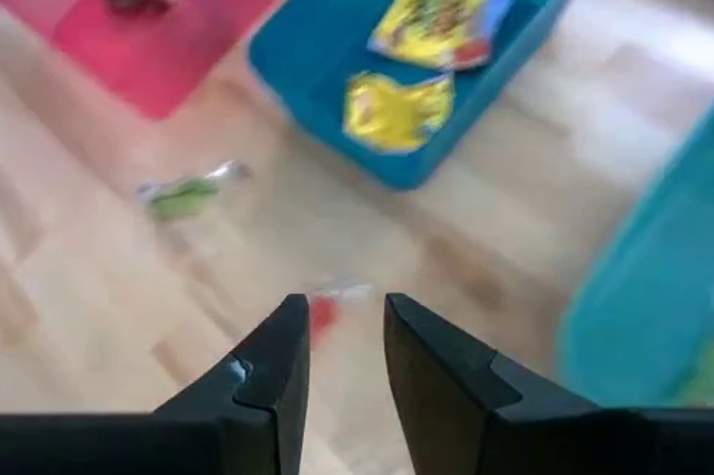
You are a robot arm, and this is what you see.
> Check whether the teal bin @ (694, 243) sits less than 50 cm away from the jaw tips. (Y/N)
Y.
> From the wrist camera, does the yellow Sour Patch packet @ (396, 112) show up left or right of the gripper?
Right.
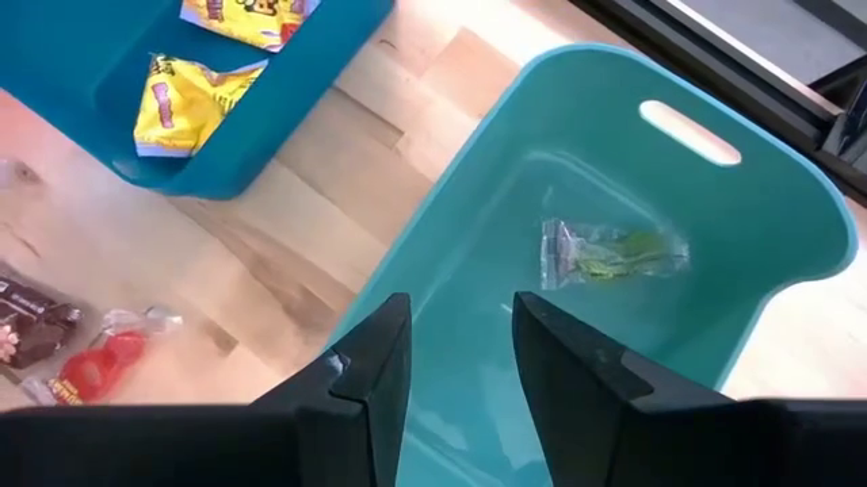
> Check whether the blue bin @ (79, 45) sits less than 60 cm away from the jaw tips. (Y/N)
Y.
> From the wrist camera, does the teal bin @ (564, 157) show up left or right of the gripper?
Right.
